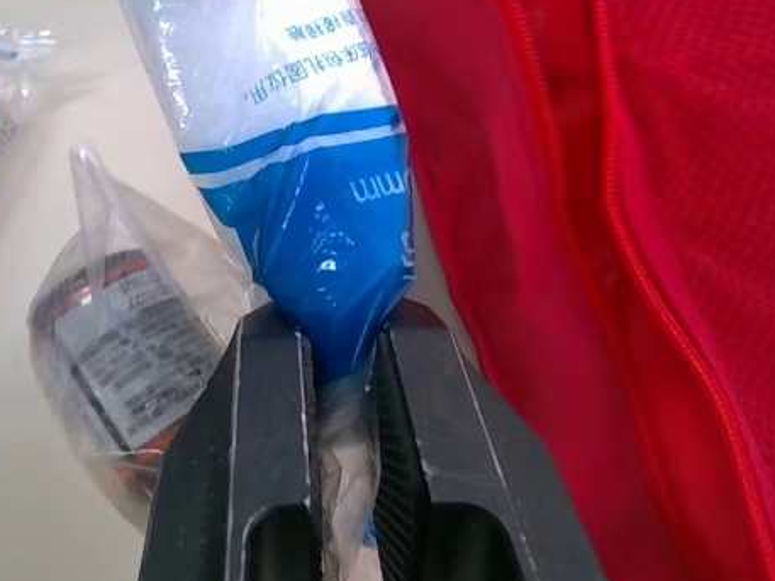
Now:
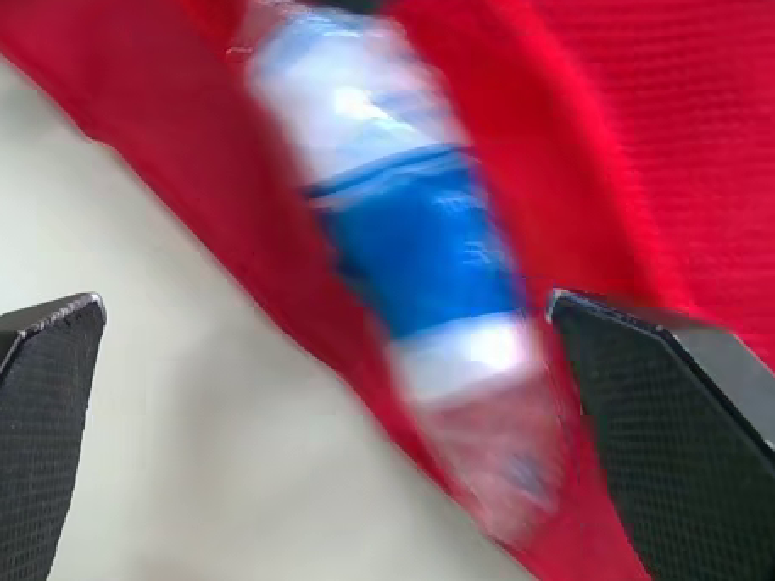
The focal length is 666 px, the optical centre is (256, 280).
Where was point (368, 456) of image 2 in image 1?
hidden
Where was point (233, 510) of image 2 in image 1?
hidden
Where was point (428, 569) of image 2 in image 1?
hidden
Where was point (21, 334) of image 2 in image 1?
on the gripper
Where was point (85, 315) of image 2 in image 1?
on the gripper
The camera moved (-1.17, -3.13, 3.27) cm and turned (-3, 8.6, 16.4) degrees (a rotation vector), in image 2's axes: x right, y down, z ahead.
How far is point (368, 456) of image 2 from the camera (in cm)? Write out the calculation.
In image 1: hidden, so can't triangulate
Estimated depth ≈ 14.0 cm
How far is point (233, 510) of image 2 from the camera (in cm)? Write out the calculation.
In image 1: hidden, so can't triangulate
Estimated depth ≈ 13.4 cm
